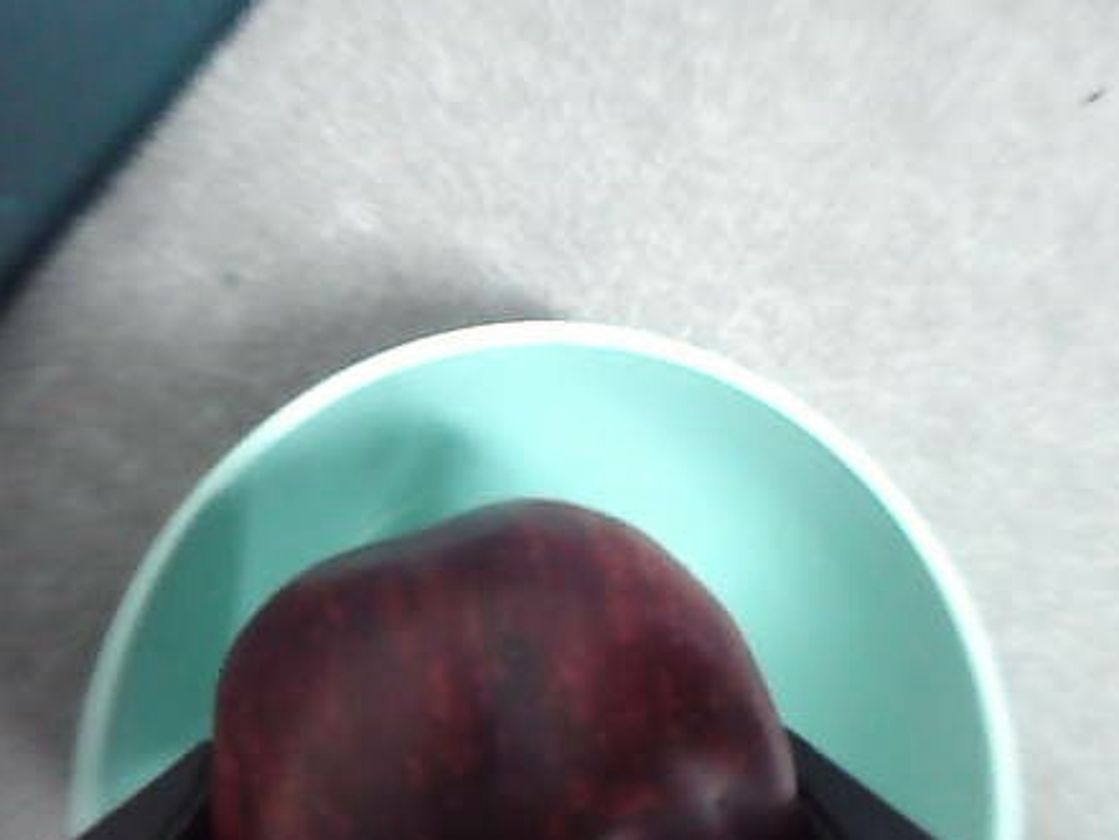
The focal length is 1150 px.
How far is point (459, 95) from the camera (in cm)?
22.3
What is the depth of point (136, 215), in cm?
21.1
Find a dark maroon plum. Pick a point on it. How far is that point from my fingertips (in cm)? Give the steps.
Where the fingertips would meet: at (511, 768), depth ≈ 12.3 cm
Dark maroon plum: at (502, 767), depth ≈ 9.8 cm
Forward = object depth - fingertip depth = 9.8 - 12.3 = -2.5 cm
Right of the fingertips ≈ -0.1 cm
Down from the fingertips ≈ -0.6 cm
Distance = √(forward² + right² + down²) = √((-2.5)² + (-0.1)² + (-0.6)²) = 2.6 cm
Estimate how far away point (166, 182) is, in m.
0.213
